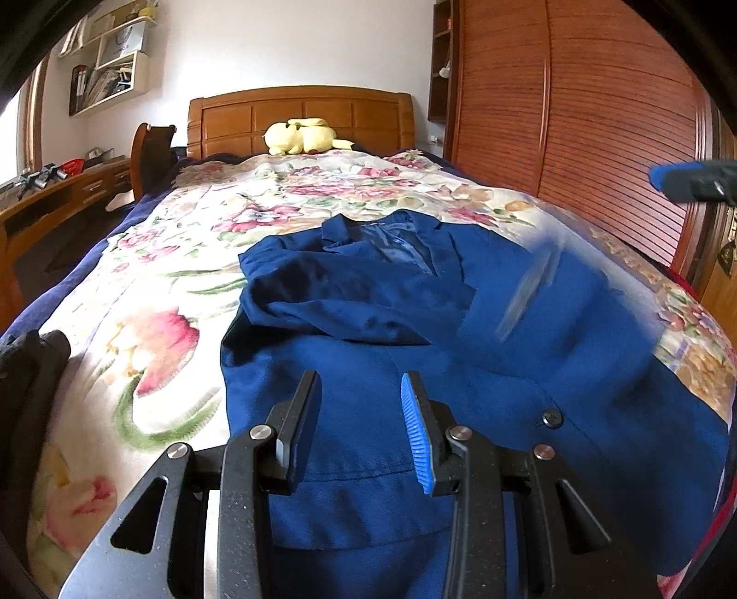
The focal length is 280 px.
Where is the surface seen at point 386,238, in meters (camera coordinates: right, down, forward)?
(0.043, -0.117, 0.444)

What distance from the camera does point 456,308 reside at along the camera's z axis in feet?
0.95

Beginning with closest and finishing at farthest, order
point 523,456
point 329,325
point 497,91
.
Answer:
1. point 523,456
2. point 329,325
3. point 497,91

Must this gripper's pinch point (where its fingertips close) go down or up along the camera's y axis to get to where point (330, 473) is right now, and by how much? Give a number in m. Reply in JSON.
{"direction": "down", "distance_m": 0.057}

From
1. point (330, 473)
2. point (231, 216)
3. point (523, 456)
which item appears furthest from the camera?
point (231, 216)

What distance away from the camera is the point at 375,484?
139 millimetres

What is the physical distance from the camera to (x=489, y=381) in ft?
0.69

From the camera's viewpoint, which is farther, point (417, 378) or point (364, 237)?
point (364, 237)

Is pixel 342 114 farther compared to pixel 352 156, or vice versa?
pixel 342 114

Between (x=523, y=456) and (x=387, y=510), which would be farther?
(x=387, y=510)

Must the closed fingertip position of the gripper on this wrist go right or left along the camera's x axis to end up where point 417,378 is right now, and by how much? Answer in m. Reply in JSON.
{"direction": "right", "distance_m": 0.023}

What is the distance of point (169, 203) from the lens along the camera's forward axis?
0.74m

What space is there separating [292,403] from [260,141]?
1720 mm

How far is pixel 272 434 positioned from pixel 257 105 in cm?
180.7

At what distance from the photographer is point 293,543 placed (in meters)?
0.10

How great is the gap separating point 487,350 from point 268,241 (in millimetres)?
329

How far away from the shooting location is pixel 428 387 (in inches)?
8.06

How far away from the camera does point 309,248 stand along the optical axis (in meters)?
0.40

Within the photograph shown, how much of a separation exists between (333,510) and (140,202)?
1.13 m

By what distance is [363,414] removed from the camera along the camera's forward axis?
184 mm

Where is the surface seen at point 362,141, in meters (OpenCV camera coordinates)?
(0.017, -1.046, 1.522)

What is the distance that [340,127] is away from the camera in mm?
1453

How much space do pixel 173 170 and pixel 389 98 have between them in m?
1.36

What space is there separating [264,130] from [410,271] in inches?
60.65

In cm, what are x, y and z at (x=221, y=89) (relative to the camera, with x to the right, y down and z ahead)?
(-83.3, -134.5, 117.2)

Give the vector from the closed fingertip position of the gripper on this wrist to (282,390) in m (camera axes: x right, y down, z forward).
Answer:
(-0.055, 0.022, 0.062)

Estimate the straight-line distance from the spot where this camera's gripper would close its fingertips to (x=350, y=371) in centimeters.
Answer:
8.8
